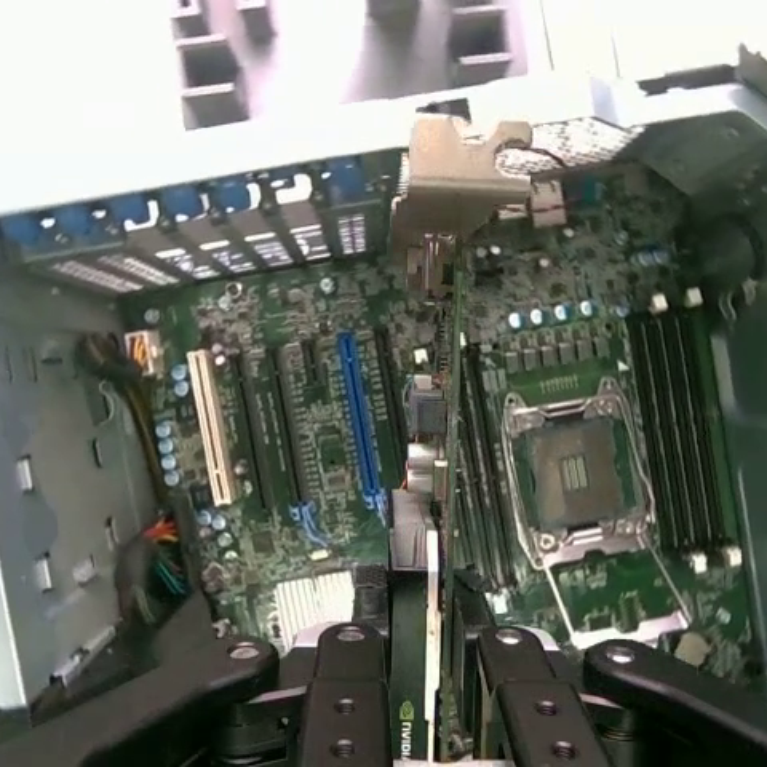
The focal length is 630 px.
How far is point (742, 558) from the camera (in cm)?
36.6
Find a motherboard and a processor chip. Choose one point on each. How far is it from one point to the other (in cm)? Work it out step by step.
Motherboard: pixel (593, 523), depth: about 36.0 cm
Processor chip: pixel (576, 478), depth: about 36.0 cm
Offset across the image: about 2.8 cm
Depth offset = 36.0 - 36.0 = 0.0 cm
Total distance = sqrt(offset across the image^2 + depth offset^2) = sqrt(2.8^2 + 0.0^2) = 2.8 cm
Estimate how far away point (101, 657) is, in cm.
25.3
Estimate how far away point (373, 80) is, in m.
0.37
